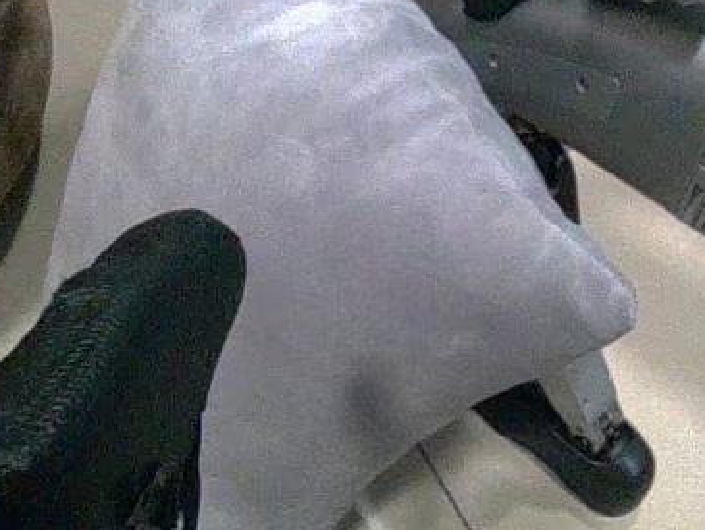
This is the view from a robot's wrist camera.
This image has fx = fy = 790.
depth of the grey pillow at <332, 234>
Somewhere near 25.8 centimetres.
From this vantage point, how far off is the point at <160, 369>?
Depth: 7.9 centimetres.
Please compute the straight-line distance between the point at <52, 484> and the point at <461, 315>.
Roughly 19.2 centimetres.
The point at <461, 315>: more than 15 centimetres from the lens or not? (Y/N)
Y
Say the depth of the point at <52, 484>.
About 6.4 centimetres.
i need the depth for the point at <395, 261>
25.0 centimetres.
